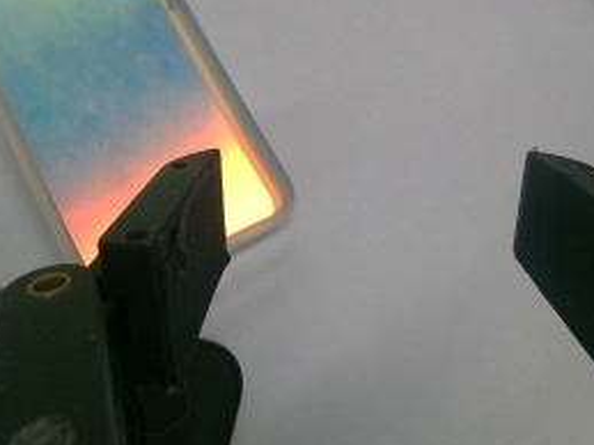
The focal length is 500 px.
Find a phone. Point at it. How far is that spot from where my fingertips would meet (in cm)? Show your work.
Where the fingertips would meet: at (365, 188), depth: about 11.2 cm
Phone: at (108, 90), depth: about 17.5 cm
Forward = object depth - fingertip depth = 17.5 - 11.2 = 6.3 cm
Right of the fingertips: about -8.5 cm
Down from the fingertips: about -3.3 cm
Total distance = sqrt(forward^2 + right^2 + down^2) = sqrt(6.3^2 + (-8.5)^2 + (-3.3)^2) = 11.1 cm
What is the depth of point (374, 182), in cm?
19.9
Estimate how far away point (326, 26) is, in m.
0.224
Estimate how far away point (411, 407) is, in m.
0.168
